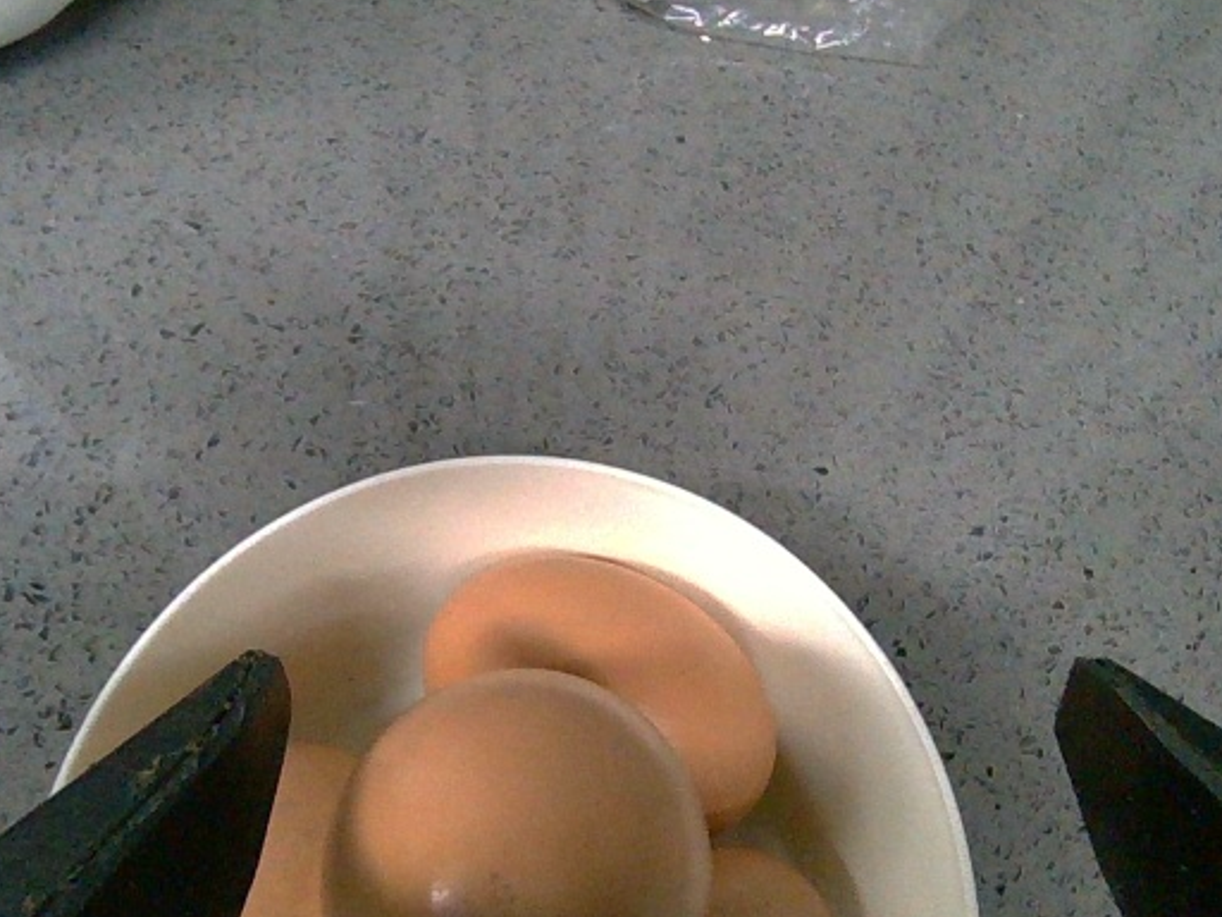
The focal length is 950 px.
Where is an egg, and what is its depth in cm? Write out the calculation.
Pixel: (519, 858)
Edges: (332, 850), (707, 850)
Apparent size = 707 − 332 = 375 px
True size ≈ 3.7 cm
Depth = focal length × true size / apparent size = 950 × 3.7 / 375 = 9.4 cm
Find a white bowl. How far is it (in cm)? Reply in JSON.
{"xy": [332, 588], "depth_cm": 14.1}
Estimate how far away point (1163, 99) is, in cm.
29.7
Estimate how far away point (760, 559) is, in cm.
14.3
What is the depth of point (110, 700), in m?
0.120
